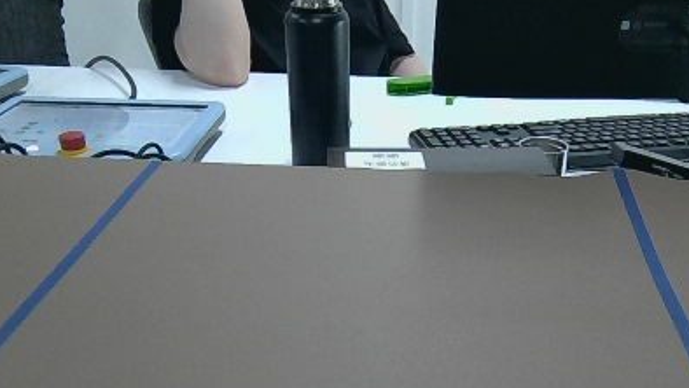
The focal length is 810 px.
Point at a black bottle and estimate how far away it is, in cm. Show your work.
Location: (317, 30)
Edge pixels: (287, 65), (348, 65)
Size in the image = 348 - 287 = 61 px
Real size ≈ 6.8 cm
Depth = focal length · real size / size in the image = 810 · 6.8 / 61 = 90.3 cm
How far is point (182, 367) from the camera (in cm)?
44.1
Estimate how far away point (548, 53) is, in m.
0.757
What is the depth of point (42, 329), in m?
0.471
